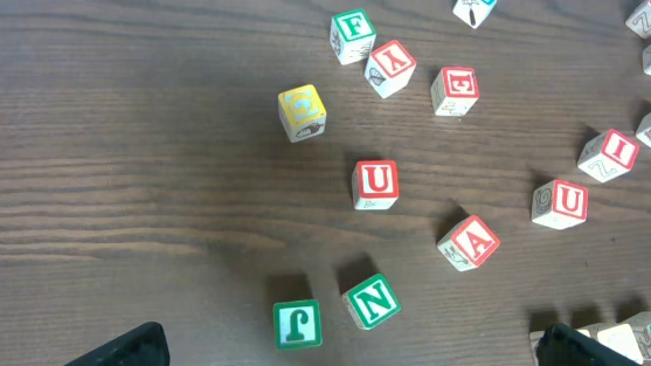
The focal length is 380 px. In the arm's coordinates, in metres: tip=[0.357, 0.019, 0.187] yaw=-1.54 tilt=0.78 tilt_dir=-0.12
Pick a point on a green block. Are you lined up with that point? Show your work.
Green block: at (296, 313)
Where the gripper would land if lowered straight down: (311, 339)
Offset right in the image ≈ -0.011 m
Offset up in the image ≈ 0.015 m
Image right, in the arm's axes = (cos(yaw), sin(yaw)) = (cos(-1.54), sin(-1.54)) = (0.031, -1.000)
Image up, in the arm's axes = (-sin(yaw), cos(yaw)) = (1.000, 0.031)
Move = offset right · image right + offset up · image up = -0.011 · (0.031, -1.000) + 0.015 · (1.000, 0.031) = (0.015, 0.011) m
Target = tip + move = (0.357, 0.019) + (0.015, 0.011) = (0.372, 0.030) m
Length of the move = √(0.015² + 0.011²) = 0.019 m
Lined up (within 0.02 m)? 0.019 < 0.02, so yes
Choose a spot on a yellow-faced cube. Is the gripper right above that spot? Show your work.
Yellow-faced cube: at (302, 105)
Where the gripper would land if lowered straight down: (311, 339)
Offset right in the image ≈ -0.015 m
Offset up in the image ≈ 0.172 m
Image right, in the arm's axes = (cos(yaw), sin(yaw)) = (cos(-1.54), sin(-1.54)) = (0.031, -1.000)
Image up, in the arm's axes = (-sin(yaw), cos(yaw)) = (1.000, 0.031)
Move = offset right · image right + offset up · image up = -0.015 · (0.031, -1.000) + 0.172 · (1.000, 0.031) = (0.172, 0.020) m
Target = tip + move = (0.357, 0.019) + (0.172, 0.020) = (0.529, 0.039) m
Length of the move = √(0.172² + 0.020²) = 0.173 m
Lined up (within 0.02 m)? 0.173 ≥ 0.02, so no
